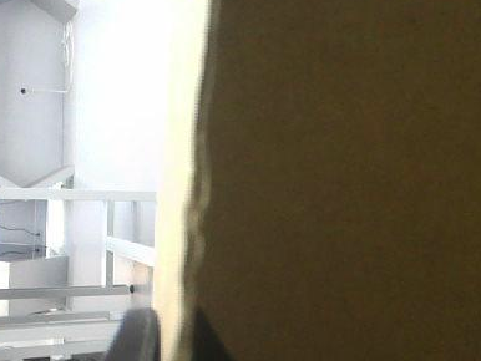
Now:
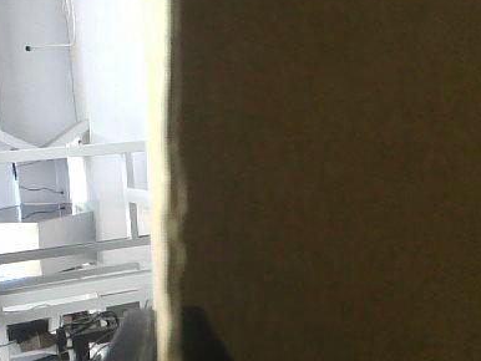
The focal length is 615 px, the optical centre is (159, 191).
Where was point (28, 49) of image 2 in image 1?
[23, 91]
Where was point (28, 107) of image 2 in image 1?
[15, 148]
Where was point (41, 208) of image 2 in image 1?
[15, 248]
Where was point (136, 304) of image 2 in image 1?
[102, 354]
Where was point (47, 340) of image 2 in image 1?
out of view
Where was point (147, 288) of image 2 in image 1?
hidden
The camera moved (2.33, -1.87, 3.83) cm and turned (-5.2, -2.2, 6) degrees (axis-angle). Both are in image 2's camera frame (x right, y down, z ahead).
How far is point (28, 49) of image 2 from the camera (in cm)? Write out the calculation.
Match in image 1: (23, 91)
Lens distortion: small
With the camera's turn undone = (23, 91) rotated by (5.2, 2.2, -6) degrees = (33, 48)
Parallax in x = 33 - 28 = 5 px, too small to triangulate
Estimated depth ≈ 515.4 cm
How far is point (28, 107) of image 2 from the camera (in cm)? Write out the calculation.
Match in image 1: (15, 148)
Lens distortion: small
With the camera's turn undone = (15, 148) rotated by (5.2, 2.2, -6) degrees = (32, 106)
Parallax in x = 32 - 28 = 4 px, too small to triangulate
Estimated depth ≈ 514.1 cm
